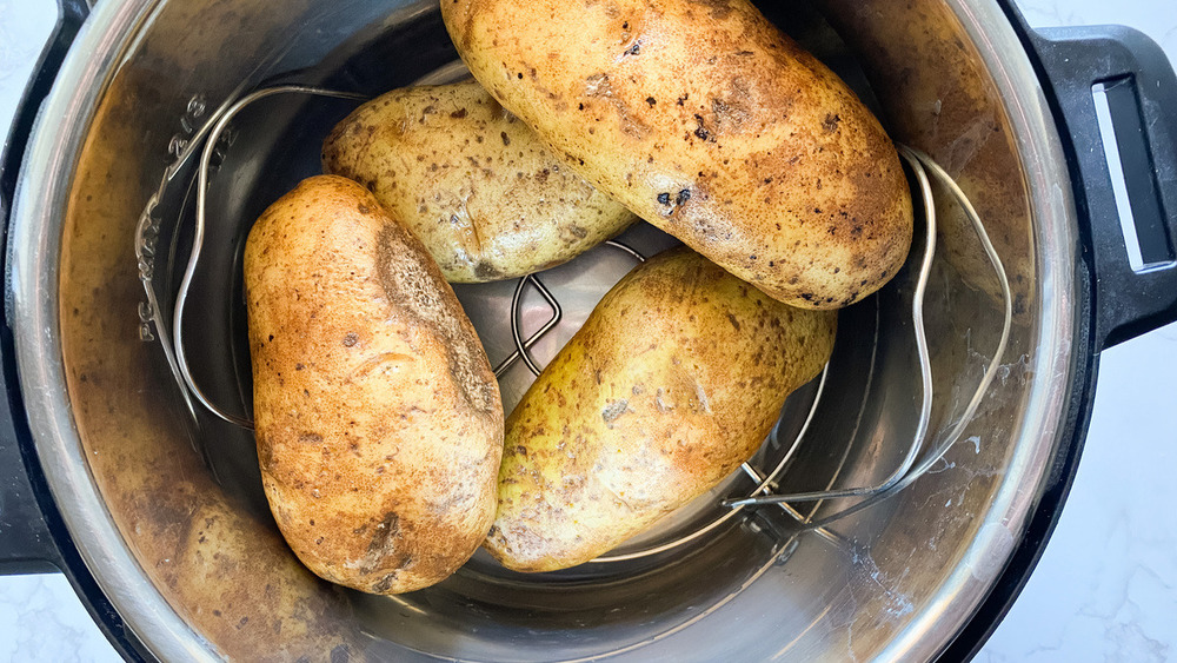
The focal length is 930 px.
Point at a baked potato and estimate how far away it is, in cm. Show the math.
Pixel: (365, 395)
Opposite edges: (312, 179), (411, 589)
Size in the image = sqrt((411 - 312)^2 + (589 - 179)^2) = 422 px
Real size: about 9.9 cm
Depth = focal length * real size / size in the image = 930 * 9.9 / 422 = 21.8 cm
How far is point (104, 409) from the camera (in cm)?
22.2
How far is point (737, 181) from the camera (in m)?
0.211
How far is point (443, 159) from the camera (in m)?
0.263
